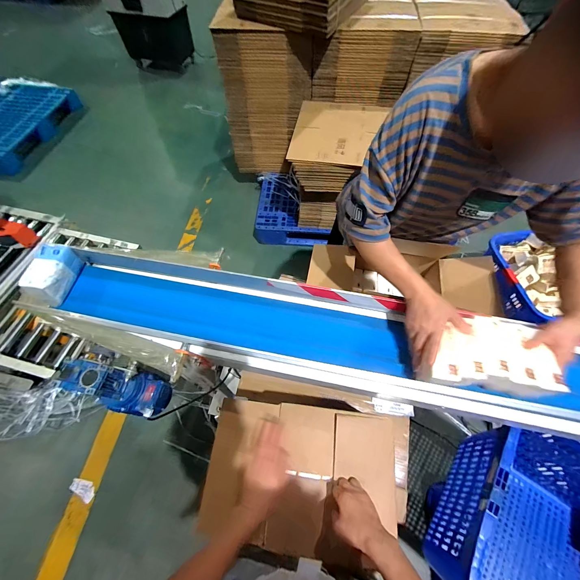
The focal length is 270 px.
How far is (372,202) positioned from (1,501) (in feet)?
5.97

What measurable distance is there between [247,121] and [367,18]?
734 millimetres

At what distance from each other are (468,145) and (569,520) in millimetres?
1116

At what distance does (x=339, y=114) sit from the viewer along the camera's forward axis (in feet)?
4.51

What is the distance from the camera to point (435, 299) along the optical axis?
53.5 centimetres

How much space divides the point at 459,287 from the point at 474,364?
34.0 centimetres

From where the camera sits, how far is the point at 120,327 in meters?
0.60

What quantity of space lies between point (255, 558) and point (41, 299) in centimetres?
72.2

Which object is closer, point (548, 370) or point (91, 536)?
point (548, 370)

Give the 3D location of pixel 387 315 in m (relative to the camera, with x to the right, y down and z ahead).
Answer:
(0.233, 0.060, 0.641)

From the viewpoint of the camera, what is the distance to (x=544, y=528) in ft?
2.62

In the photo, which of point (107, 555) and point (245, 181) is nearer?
point (107, 555)

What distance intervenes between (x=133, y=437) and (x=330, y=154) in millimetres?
1544

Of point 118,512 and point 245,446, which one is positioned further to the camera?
point 118,512

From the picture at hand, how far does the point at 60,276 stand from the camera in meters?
0.62

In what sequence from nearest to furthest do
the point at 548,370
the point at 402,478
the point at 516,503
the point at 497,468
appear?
1. the point at 548,370
2. the point at 497,468
3. the point at 402,478
4. the point at 516,503

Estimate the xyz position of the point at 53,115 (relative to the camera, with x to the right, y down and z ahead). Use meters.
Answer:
(-1.703, -1.261, 1.941)

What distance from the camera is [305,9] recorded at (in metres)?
1.14

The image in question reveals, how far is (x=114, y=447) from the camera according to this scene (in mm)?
1148

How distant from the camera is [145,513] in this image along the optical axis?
1.06 m

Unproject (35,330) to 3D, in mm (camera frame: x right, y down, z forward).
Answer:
(-908, 143, 961)

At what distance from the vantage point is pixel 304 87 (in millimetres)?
1397

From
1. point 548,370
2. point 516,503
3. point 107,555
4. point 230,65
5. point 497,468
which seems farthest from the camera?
point 230,65
